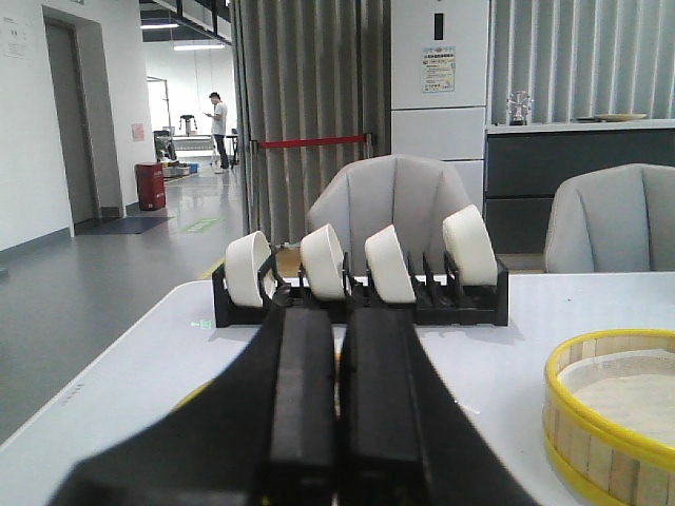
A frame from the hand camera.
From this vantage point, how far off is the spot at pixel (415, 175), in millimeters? 1588 millimeters
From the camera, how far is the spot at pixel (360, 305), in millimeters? 727 millimeters
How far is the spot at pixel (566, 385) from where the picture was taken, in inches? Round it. 19 inches
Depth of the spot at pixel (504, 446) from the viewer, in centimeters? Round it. 45 centimeters
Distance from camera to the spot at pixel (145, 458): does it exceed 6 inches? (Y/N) N
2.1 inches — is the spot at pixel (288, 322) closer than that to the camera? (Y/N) N
